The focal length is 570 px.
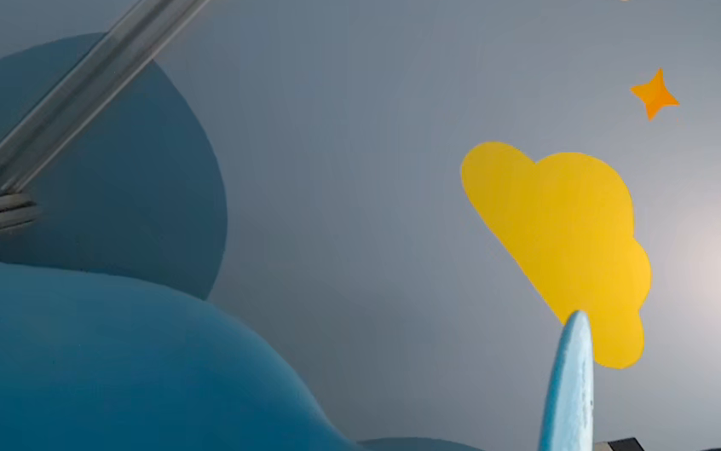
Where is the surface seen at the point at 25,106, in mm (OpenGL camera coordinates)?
(-339, 118, -765)

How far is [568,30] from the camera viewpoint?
26.45 inches

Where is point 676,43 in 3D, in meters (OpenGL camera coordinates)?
(0.389, 0.213, -0.646)

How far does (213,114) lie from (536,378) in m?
0.520

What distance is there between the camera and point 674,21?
2.107ft

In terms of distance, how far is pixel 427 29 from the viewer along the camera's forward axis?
27.85 inches

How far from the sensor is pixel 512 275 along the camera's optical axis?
744mm

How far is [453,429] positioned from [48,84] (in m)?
0.612

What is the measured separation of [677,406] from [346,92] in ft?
1.989

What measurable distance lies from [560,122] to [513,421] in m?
0.396

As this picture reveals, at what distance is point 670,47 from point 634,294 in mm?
306

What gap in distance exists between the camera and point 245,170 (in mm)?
785

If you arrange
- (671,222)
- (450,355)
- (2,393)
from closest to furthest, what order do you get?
1. (2,393)
2. (671,222)
3. (450,355)

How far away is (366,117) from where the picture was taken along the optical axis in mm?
742

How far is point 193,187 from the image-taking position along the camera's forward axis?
802 millimetres

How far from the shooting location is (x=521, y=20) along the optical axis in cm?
68.2

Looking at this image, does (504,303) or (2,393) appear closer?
(2,393)

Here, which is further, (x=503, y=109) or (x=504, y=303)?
(x=504, y=303)

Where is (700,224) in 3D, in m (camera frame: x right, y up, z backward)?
(0.452, 0.001, -0.680)

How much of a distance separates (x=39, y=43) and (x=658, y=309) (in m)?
0.748

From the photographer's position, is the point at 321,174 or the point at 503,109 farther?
the point at 321,174

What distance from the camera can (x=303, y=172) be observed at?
2.529 ft

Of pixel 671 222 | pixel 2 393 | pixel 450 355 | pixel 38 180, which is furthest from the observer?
pixel 38 180
